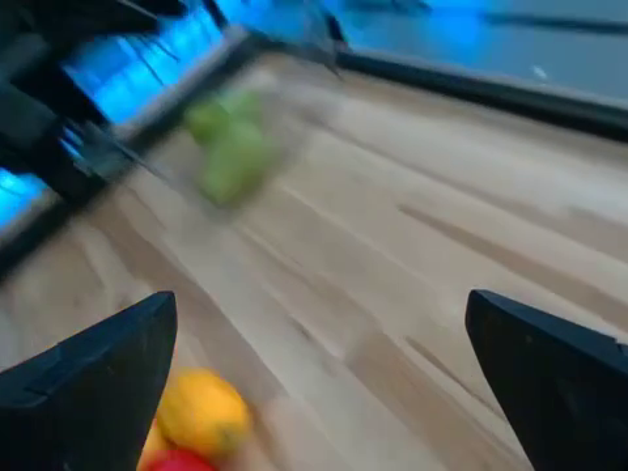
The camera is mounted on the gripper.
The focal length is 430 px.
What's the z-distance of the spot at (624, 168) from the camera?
Close to 13.2 inches.
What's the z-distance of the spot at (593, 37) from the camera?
Close to 66.8 inches.
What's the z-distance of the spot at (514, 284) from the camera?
Close to 12.3 inches.
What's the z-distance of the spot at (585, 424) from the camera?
Close to 2.9 inches.
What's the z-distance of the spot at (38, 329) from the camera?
Close to 19.4 inches.
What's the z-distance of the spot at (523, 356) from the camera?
Close to 3.5 inches.
